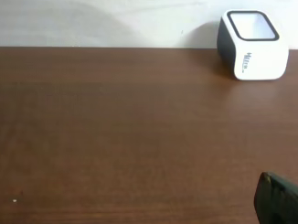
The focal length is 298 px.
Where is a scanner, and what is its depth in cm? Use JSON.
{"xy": [252, 45], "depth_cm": 48.8}
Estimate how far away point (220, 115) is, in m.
0.425
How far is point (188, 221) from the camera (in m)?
0.277
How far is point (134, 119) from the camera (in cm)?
41.5
